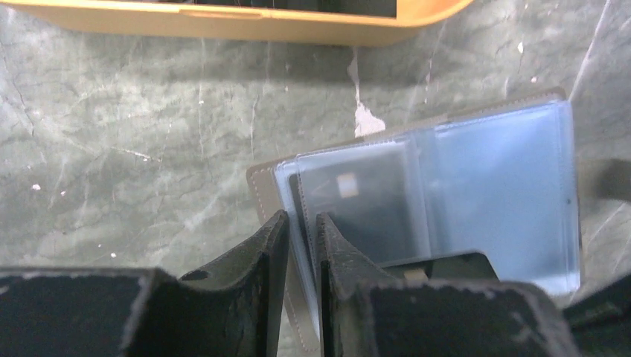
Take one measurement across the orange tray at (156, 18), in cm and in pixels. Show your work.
Physical size ~ 14.1 cm
Edge pixels: (51, 23), (433, 23)
Apparent size = 433 - 51 = 382 px
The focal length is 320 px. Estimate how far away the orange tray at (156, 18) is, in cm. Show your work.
Distance = focal length * physical size / apparent size = 320 * 14.1 / 382 = 11.8 cm
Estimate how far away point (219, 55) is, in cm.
14.2
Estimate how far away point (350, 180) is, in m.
0.15
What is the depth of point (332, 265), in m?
0.09
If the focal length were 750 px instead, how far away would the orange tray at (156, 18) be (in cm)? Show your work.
Distance = focal length * physical size / apparent size = 750 * 14.1 / 382 = 27.7 cm
